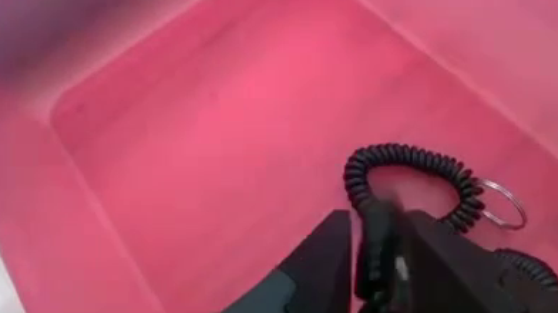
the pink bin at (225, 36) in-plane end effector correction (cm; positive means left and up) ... +7.1, +3.1
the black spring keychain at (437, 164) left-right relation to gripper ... right
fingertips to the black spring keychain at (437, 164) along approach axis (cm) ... 8.2
